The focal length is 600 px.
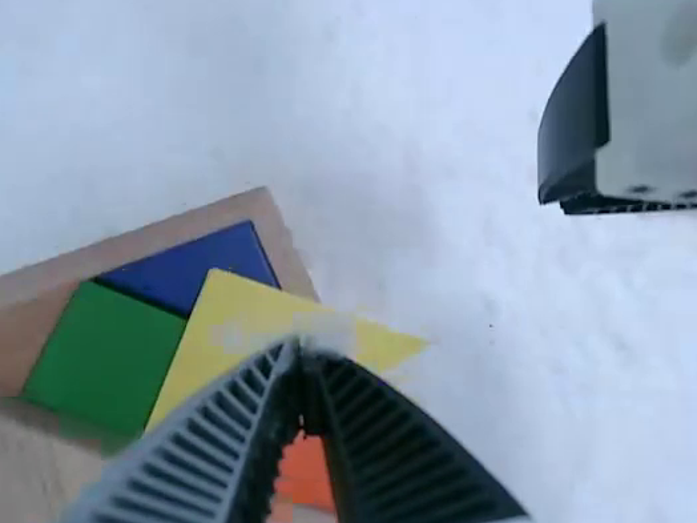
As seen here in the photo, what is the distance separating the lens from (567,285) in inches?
7.65

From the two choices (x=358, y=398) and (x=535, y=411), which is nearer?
(x=358, y=398)

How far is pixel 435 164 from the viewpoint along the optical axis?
0.192 m

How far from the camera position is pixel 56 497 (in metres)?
0.150

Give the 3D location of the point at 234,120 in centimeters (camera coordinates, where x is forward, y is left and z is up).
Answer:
(18.2, 3.5, 4.3)

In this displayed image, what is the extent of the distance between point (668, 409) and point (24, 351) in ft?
0.616

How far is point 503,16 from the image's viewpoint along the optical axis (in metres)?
0.210

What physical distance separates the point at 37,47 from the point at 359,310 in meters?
0.127

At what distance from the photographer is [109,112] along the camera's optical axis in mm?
177

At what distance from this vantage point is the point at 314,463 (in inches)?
6.36

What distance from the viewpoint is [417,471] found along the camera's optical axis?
0.089m

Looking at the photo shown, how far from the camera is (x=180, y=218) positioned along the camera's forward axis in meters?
0.172

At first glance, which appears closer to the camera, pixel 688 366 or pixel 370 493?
pixel 370 493

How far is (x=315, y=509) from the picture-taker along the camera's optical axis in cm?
16.2

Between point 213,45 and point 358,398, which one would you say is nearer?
point 358,398

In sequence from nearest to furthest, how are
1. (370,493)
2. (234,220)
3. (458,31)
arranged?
(370,493), (234,220), (458,31)

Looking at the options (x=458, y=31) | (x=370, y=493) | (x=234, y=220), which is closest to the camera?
(x=370, y=493)

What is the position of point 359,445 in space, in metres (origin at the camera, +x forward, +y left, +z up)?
(0.095, -0.002, -0.028)

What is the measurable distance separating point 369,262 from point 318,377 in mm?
77

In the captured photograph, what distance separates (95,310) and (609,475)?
15.4cm

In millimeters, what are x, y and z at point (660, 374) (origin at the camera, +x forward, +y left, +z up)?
(197, -98, -35)

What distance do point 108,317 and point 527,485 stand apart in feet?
0.415
